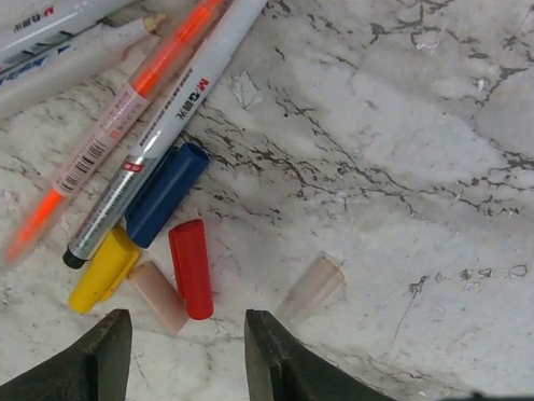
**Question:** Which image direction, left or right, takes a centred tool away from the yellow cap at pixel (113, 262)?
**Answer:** Right.

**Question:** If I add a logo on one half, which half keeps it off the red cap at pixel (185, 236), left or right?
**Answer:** Right.

